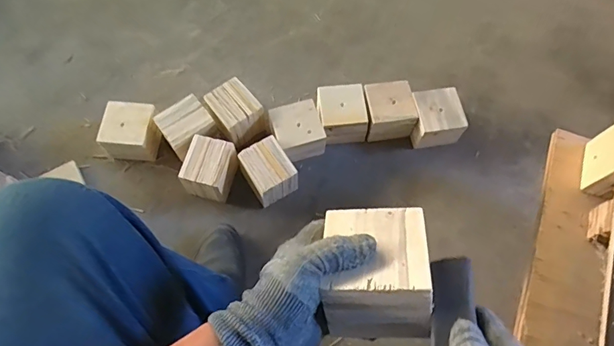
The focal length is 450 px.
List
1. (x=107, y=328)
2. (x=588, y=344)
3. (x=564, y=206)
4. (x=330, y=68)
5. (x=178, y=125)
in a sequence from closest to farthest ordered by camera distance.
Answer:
(x=107, y=328) → (x=588, y=344) → (x=564, y=206) → (x=178, y=125) → (x=330, y=68)

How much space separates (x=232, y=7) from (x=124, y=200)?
558 mm

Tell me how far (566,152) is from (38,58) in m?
1.211

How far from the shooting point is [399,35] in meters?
1.094

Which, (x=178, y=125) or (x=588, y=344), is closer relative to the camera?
(x=588, y=344)

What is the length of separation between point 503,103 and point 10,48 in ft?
3.869

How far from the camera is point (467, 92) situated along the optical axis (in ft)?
3.330

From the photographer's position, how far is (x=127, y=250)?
40.8 cm

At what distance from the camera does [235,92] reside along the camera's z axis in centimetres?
89.5

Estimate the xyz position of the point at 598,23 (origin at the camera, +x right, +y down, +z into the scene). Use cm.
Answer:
(70.7, -36.4, 108.9)

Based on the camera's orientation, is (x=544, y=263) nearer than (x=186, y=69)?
Yes

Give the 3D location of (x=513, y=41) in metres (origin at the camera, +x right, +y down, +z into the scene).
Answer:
(0.499, -0.316, 1.081)

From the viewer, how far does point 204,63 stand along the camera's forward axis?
104.7cm

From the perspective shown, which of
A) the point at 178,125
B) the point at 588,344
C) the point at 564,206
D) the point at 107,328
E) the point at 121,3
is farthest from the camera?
the point at 121,3

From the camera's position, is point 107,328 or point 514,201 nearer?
point 107,328

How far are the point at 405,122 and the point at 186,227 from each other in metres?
0.477

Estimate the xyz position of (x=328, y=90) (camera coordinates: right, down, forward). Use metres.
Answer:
(0.045, -0.170, 0.922)

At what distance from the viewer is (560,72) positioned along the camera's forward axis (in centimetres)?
104.3

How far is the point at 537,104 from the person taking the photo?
1.006 metres

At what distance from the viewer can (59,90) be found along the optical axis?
1.093m

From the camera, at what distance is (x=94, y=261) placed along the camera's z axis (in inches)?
14.58

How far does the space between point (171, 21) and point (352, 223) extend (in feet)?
2.864

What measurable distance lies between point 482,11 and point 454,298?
37.45 inches
